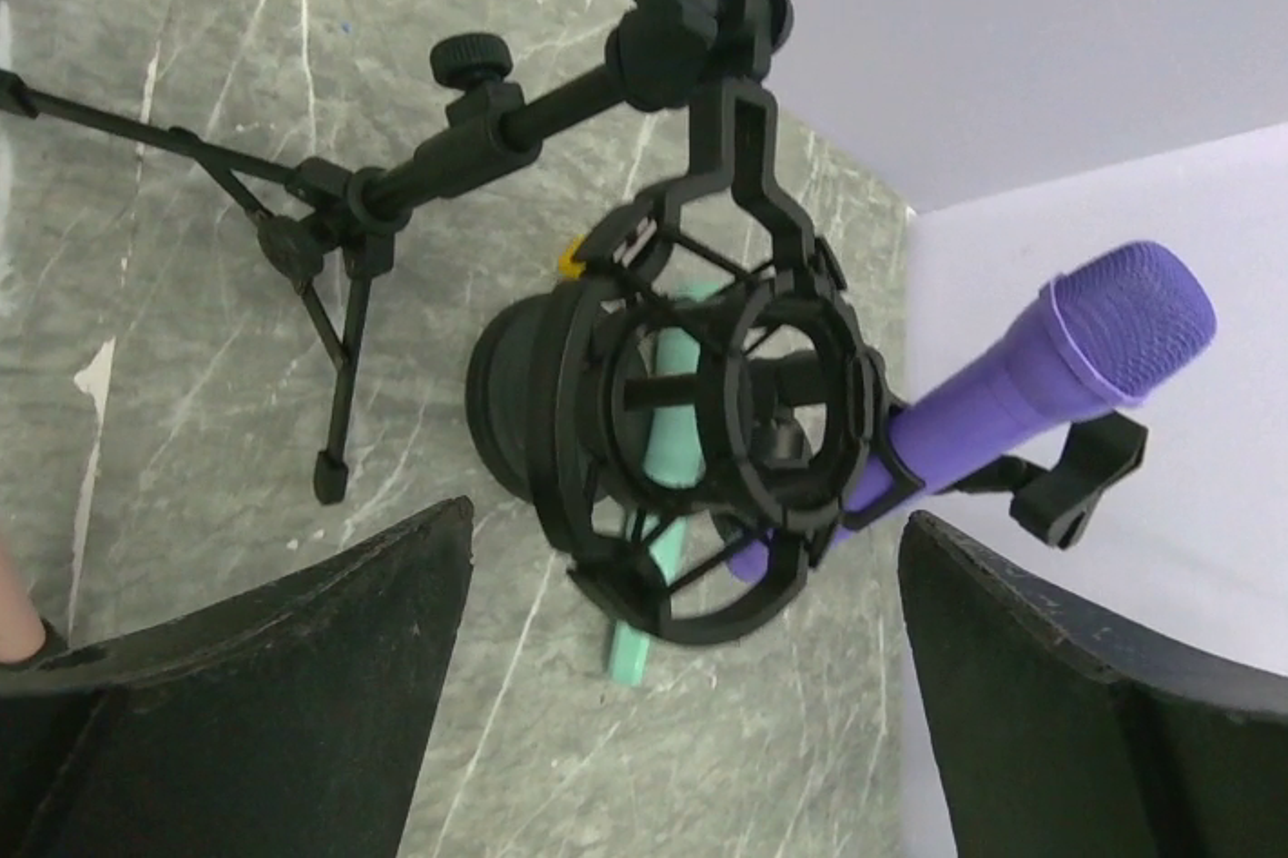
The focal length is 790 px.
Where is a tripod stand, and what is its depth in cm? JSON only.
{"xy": [693, 40], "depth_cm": 15.1}
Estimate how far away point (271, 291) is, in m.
0.316
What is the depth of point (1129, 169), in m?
0.672
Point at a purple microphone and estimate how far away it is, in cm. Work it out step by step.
Position in the image: (1116, 323)
Edges: (891, 440), (1201, 290)
Apparent size = sqrt((1201 - 891)^2 + (440 - 290)^2) = 344 px
Physical size: about 11.3 cm
Depth = focal length * physical size / apparent size = 790 * 11.3 / 344 = 26.0 cm
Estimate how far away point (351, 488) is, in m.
0.336
